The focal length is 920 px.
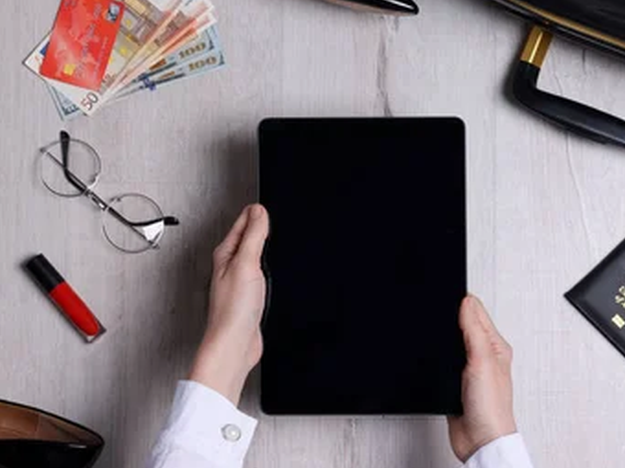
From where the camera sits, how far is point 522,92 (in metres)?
1.00

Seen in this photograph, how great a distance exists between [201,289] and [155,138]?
0.59ft

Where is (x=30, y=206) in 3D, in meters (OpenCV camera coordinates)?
(-0.33, -0.03, 1.08)

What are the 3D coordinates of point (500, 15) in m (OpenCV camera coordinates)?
(0.22, -0.25, 1.03)

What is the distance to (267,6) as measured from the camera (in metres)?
1.05

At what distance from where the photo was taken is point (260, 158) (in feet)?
3.29

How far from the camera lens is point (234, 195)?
1.06m

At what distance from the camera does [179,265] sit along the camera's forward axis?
1.07 meters

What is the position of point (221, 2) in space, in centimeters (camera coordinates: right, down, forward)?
(-10, -27, 105)

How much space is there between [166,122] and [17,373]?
0.34 meters

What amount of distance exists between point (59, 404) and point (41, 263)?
0.54ft

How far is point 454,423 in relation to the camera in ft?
3.25

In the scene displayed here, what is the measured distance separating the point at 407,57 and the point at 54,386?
553 millimetres

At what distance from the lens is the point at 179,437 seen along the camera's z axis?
0.93 metres

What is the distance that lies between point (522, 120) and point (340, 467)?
45cm

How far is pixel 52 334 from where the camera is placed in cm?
108

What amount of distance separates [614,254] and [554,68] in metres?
0.22

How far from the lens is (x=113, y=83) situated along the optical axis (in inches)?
41.5
